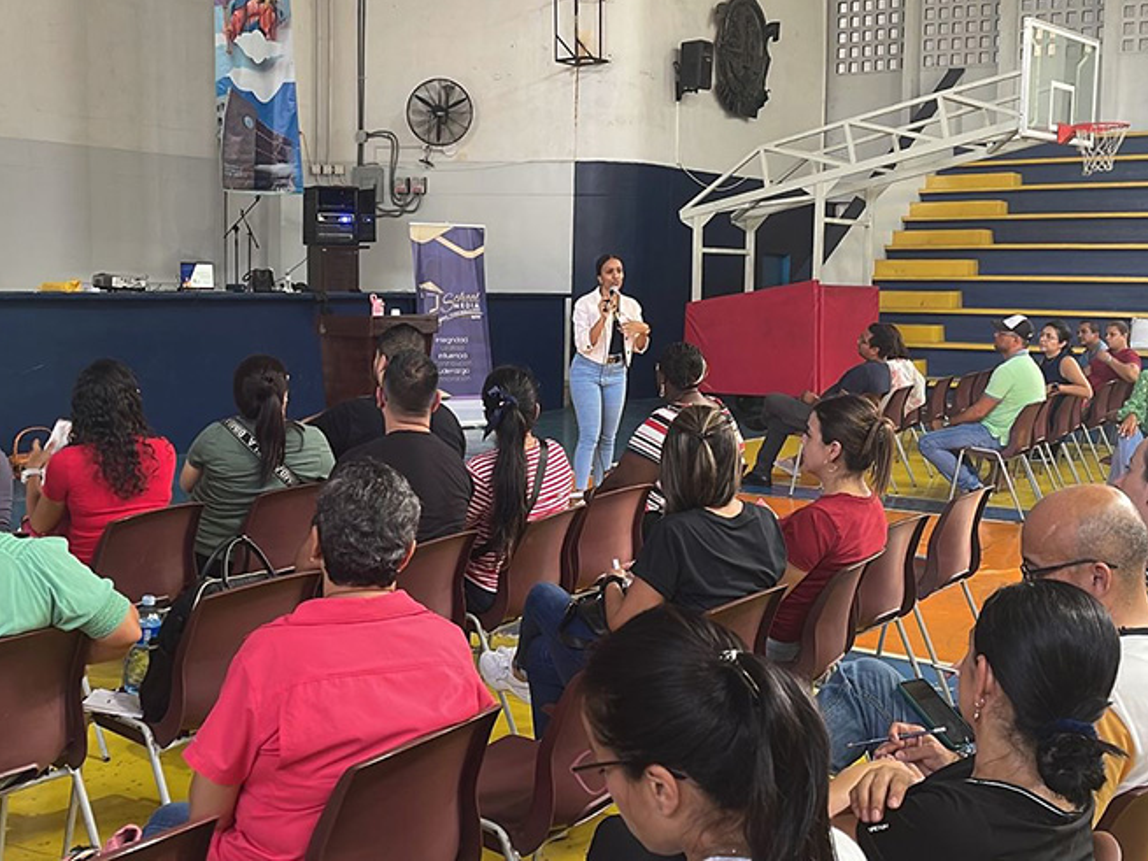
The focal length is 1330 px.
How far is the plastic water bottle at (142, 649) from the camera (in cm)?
357.8
